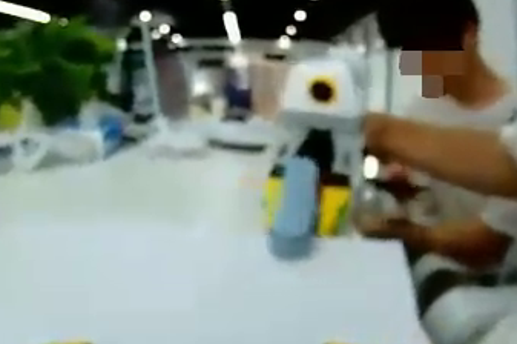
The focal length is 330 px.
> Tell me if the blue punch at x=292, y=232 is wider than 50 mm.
no
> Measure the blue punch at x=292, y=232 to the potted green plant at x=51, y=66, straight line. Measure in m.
0.462 m
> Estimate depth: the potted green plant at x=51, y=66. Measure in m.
0.444 m
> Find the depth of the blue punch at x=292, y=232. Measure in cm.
18.8 cm
